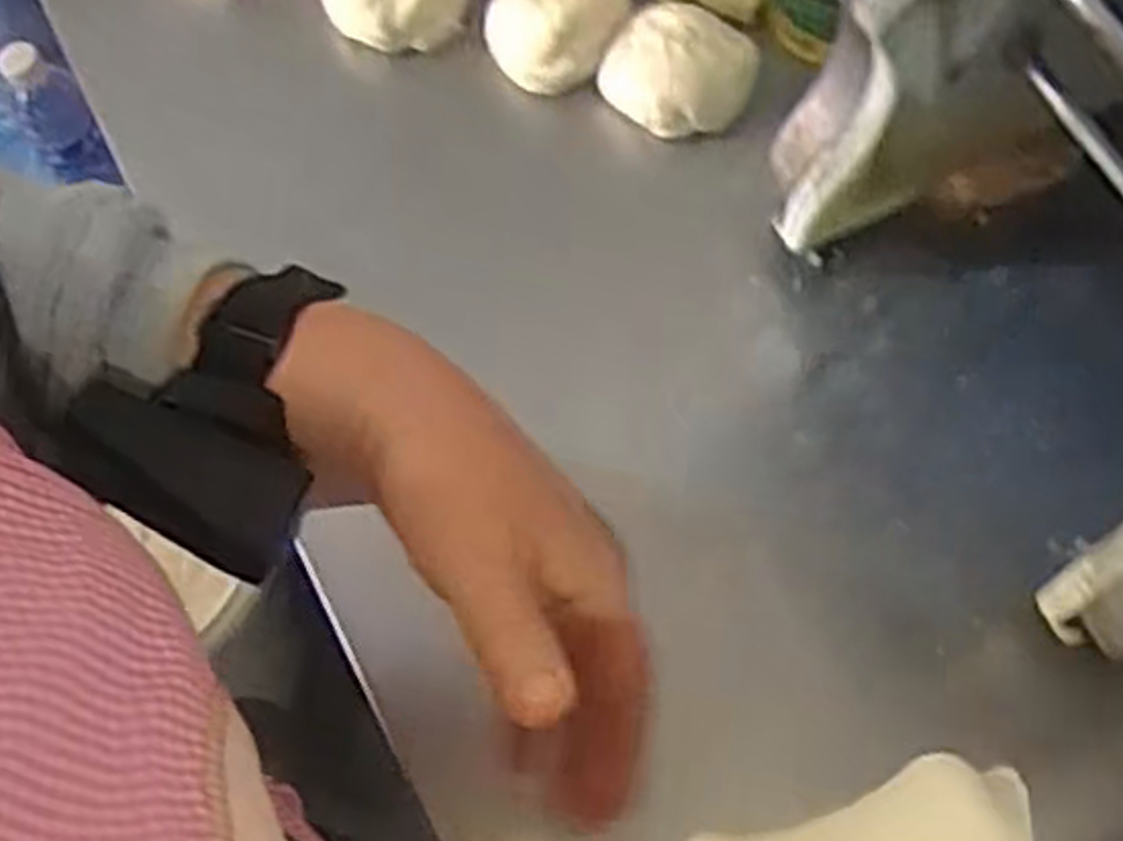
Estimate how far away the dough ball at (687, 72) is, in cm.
69.3
